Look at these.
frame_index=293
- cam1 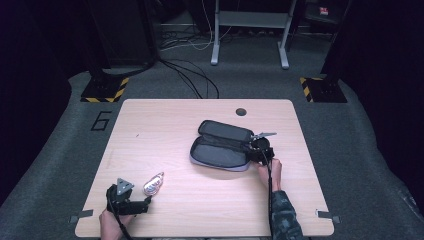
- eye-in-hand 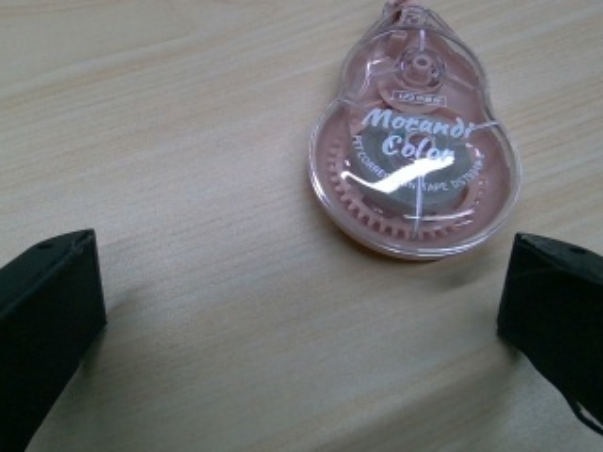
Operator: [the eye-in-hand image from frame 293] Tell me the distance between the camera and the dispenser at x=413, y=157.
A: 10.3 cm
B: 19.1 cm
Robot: A
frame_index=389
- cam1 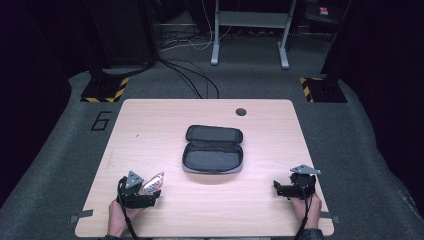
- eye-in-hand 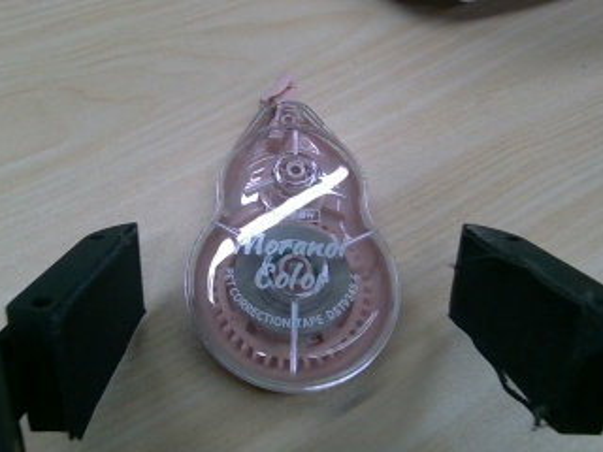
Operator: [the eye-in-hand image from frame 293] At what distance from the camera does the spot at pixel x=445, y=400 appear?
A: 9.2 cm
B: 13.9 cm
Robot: A
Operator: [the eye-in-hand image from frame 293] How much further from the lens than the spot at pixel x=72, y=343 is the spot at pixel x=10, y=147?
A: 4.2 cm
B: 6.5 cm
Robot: A
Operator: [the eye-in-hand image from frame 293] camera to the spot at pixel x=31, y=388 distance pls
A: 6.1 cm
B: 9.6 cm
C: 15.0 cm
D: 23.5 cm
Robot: A
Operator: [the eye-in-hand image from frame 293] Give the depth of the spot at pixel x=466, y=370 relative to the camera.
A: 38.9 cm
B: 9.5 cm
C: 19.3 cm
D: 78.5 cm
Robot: B
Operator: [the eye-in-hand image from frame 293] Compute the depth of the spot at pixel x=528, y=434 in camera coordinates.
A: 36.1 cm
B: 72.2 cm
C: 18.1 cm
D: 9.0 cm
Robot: D
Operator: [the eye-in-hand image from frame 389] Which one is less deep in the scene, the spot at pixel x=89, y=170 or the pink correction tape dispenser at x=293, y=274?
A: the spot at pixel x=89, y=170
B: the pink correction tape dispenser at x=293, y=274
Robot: B
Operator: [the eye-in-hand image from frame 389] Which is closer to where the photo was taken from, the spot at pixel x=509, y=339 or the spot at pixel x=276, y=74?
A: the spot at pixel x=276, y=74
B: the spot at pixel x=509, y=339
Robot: B
